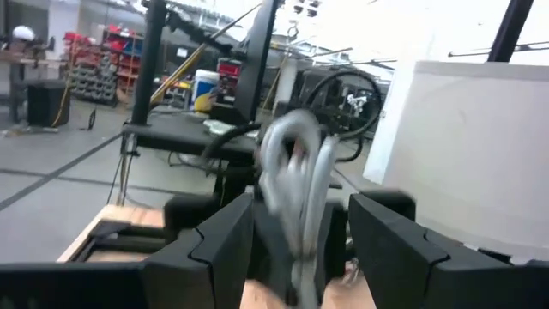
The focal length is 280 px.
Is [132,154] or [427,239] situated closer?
[427,239]

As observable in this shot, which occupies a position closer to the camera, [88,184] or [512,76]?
[512,76]

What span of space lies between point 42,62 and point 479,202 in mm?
4777

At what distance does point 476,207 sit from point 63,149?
12.432 ft

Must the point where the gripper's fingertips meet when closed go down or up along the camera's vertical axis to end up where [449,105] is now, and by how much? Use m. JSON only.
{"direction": "up", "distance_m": 0.080}

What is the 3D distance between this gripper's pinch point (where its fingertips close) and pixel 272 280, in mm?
68

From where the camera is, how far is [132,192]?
104.78 inches

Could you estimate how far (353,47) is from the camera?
437.0cm

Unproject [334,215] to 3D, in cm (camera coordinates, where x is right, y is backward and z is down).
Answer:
(4.0, -19.5, 4.1)

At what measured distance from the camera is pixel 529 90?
285mm

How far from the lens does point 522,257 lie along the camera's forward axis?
12.00 inches

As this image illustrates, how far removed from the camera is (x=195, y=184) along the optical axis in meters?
3.190

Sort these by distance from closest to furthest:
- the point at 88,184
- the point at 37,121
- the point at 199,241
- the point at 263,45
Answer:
the point at 199,241, the point at 263,45, the point at 88,184, the point at 37,121

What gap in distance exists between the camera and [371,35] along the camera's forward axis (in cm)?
432.8

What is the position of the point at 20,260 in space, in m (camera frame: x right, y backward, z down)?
(-1.413, -1.515, 0.568)

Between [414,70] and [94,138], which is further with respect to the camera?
[94,138]

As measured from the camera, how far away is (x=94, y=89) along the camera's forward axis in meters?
4.270

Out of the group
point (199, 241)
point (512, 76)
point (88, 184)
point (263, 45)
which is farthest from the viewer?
point (88, 184)

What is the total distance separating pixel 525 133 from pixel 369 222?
314 millimetres

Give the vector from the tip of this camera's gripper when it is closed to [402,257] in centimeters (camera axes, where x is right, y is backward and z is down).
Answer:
(2.1, 4.1, 0.6)

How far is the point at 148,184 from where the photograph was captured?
293.7 centimetres

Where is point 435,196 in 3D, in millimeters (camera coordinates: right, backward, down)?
(197, -343, 48)

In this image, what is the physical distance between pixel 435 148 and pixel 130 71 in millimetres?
4951

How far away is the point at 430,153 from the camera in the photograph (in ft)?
1.132

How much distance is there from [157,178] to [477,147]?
3.241 meters

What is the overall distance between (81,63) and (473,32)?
18.569ft

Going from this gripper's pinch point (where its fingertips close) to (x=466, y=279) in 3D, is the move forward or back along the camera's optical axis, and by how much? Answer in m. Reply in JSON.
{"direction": "back", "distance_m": 0.060}
